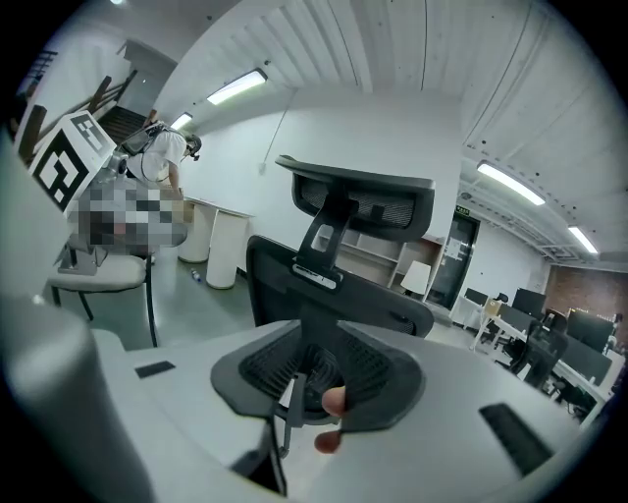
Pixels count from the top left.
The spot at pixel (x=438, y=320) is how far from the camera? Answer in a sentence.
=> The range from the camera to the spot at pixel (x=438, y=320) is 266.2 cm.
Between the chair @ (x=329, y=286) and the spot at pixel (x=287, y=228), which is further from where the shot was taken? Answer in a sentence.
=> Of the spot at pixel (x=287, y=228) and the chair @ (x=329, y=286), the more distant from the viewpoint is the spot at pixel (x=287, y=228).
